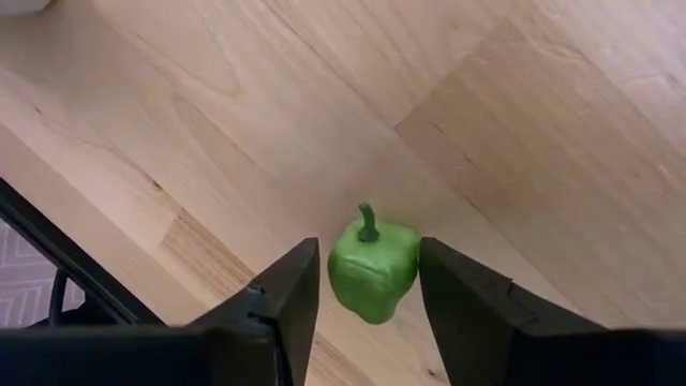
Quick check: the green pepper wider than 5.2 cm?
A. No
B. Yes
A
Quick one: depth of the green pepper?
A. 10.0 cm
B. 4.7 cm
C. 14.7 cm
D. 6.9 cm
A
